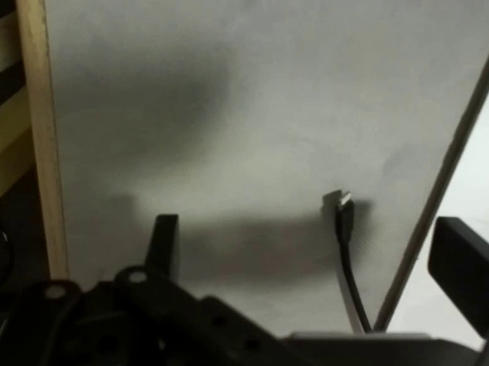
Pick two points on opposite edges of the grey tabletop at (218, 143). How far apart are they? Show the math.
Real size ≈ 15.3 cm
Edge pixels: (58, 143), (449, 143)
Size in the image = 449 − 58 = 391 px
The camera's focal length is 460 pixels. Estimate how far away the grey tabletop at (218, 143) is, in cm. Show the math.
Distance = focal length × real size ÷ size in the image = 460 × 15.3 ÷ 391 = 18.0 cm
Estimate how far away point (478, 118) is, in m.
0.166
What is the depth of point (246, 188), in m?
0.195
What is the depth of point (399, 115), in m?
0.170
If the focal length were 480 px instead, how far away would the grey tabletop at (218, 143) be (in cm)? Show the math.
Distance = focal length × real size ÷ size in the image = 480 × 15.3 ÷ 391 = 18.8 cm
